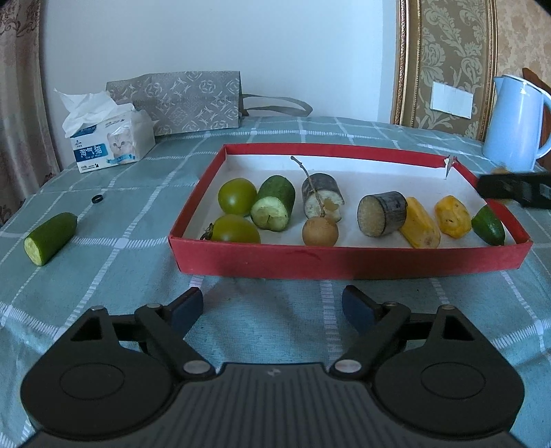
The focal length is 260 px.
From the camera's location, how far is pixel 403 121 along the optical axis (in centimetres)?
63.1

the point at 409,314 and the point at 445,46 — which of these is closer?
the point at 409,314

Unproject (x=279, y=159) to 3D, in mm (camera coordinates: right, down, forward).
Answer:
(7, -85, 307)

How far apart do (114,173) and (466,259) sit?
442mm

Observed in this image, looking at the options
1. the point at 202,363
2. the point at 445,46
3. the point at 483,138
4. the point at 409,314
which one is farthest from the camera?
the point at 483,138

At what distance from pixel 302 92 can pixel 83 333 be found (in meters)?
0.774

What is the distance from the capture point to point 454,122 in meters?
0.615

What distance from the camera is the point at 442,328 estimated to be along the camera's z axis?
71mm

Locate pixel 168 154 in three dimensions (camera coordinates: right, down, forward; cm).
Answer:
(-16.9, -12.1, 38.1)

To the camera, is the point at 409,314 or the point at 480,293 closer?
the point at 409,314

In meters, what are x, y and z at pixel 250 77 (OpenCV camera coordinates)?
(-0.067, -0.446, 0.660)

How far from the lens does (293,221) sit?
0.732 feet

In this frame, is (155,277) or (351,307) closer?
(351,307)

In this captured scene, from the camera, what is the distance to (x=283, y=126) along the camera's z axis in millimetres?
491

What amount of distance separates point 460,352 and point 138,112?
47.1 cm

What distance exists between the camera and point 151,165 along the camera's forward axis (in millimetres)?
347

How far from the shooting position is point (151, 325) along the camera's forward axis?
7.9cm

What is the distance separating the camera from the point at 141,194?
276mm

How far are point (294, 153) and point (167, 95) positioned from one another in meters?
0.304

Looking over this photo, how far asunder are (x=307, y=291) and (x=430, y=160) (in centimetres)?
27.0

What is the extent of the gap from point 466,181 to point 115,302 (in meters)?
0.394

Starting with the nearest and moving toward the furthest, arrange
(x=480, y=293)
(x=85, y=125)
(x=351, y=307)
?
1. (x=351, y=307)
2. (x=480, y=293)
3. (x=85, y=125)

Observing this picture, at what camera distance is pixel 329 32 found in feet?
1.876
